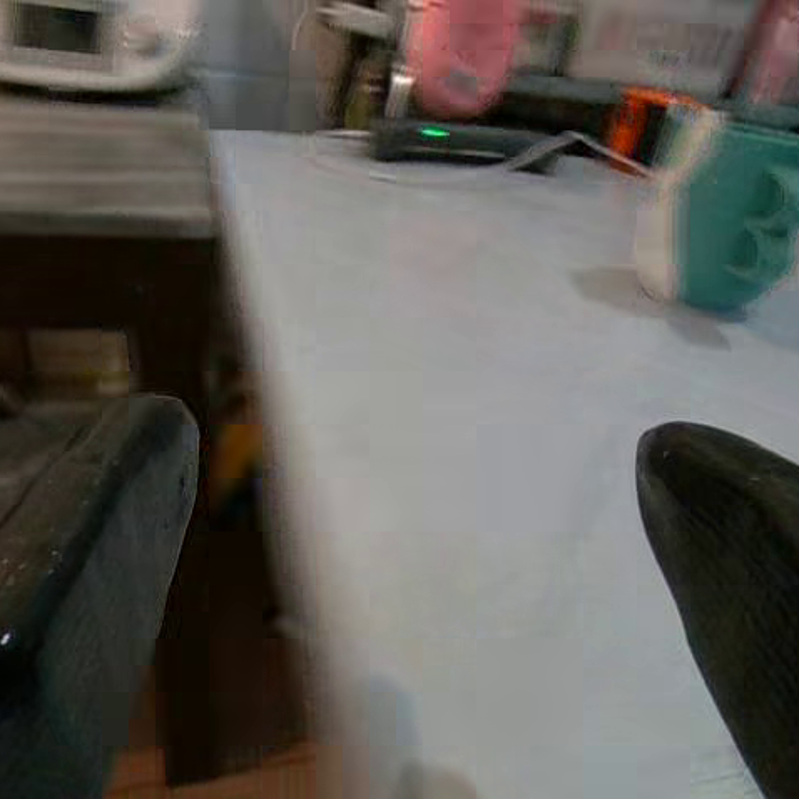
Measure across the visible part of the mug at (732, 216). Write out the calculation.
True span ≈ 7.5 cm
Opposite edges: (654, 194), (796, 235)
Span in pixels = √((796 - 654)² + (235 - 194)²) = 148 px
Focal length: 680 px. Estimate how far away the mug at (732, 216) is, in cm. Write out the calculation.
Distance = focal length · true span / span in pixels = 680 · 7.5 / 148 = 34.5 cm
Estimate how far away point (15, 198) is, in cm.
41.3
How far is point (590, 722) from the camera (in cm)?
14.3
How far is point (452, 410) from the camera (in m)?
0.249
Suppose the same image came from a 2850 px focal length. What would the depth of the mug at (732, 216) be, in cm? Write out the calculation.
Distance = focal length · true span / span in pixels = 2850 · 7.5 / 148 = 144.4 cm
